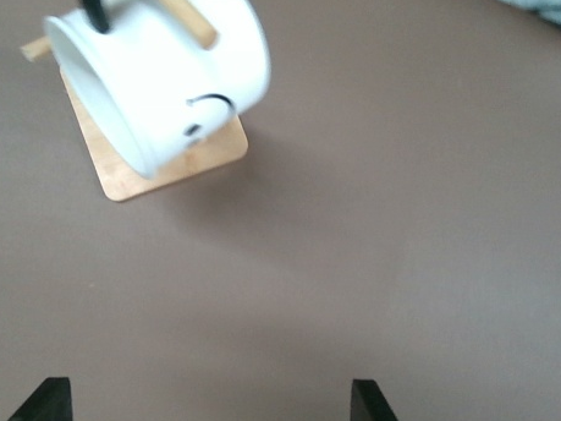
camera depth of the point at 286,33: 543 mm
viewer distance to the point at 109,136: 301 mm
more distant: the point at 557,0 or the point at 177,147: the point at 557,0
